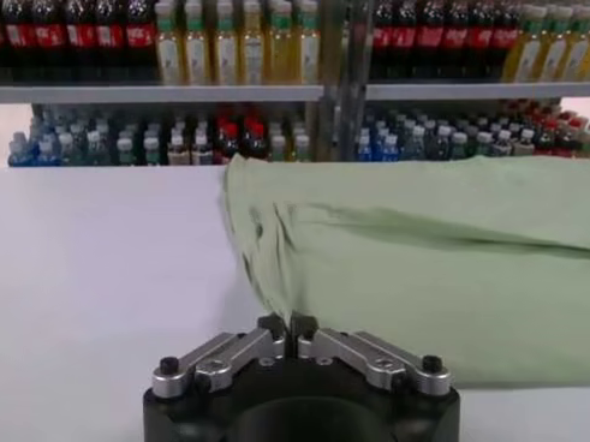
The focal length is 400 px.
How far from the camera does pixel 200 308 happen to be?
0.793ft

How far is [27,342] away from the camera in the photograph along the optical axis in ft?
0.682

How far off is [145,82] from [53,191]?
0.753 metres

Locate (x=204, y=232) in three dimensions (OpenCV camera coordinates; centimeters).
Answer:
(-7.2, 0.9, 31.2)

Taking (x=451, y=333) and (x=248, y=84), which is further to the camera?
(x=248, y=84)

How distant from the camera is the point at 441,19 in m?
1.071

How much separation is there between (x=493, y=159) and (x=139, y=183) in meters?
0.388

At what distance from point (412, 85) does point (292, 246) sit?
0.953 m

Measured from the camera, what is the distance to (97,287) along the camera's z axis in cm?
25.0

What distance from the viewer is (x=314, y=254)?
297mm

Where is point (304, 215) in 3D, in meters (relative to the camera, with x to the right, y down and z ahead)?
(0.007, -0.004, 0.336)

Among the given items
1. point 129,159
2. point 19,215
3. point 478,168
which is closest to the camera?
point 19,215

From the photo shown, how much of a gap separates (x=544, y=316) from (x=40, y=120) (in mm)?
1364

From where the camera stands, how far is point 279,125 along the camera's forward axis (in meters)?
1.248

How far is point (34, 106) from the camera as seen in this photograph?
125.2cm

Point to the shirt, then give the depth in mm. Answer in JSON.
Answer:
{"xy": [457, 264], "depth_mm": 298}

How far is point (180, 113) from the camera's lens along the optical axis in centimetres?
125.8
